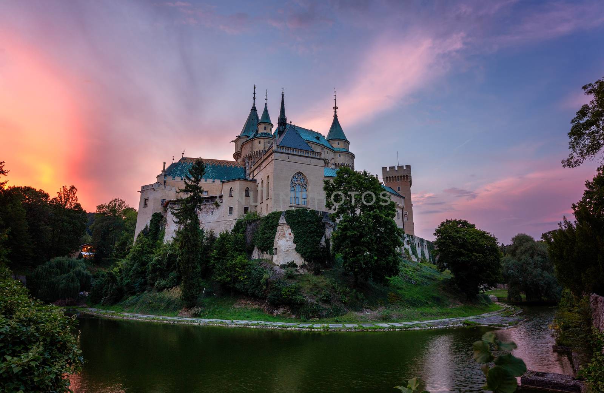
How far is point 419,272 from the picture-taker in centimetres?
4003

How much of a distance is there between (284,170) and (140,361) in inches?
955

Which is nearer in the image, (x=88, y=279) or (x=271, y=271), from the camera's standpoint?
(x=271, y=271)

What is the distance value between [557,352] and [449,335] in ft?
19.2

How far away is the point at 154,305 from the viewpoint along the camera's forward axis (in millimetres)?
31781

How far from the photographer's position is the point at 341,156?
60031mm

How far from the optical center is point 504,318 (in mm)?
28203

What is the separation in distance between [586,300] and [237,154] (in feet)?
159

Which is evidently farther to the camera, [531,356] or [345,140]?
[345,140]

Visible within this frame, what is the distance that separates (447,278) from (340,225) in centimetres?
1833

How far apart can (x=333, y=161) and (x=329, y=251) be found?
29489 millimetres

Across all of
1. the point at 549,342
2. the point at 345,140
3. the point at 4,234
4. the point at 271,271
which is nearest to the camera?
the point at 549,342

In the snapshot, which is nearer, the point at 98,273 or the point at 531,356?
the point at 531,356

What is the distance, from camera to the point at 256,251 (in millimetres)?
34188

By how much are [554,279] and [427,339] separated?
103 ft

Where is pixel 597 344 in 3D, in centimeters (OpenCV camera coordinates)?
(950, 477, 1084)

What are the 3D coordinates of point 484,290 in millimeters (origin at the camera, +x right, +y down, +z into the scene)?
(19054, 9753, 35125)

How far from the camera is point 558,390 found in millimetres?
10812

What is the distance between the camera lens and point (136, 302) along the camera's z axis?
110ft

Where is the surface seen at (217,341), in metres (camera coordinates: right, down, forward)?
(-4.64, 7.95, 18.45)

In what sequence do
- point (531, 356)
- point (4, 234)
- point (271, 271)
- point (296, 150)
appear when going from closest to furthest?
point (531, 356), point (4, 234), point (271, 271), point (296, 150)

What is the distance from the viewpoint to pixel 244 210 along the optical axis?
1549 inches

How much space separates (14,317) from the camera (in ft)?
20.4
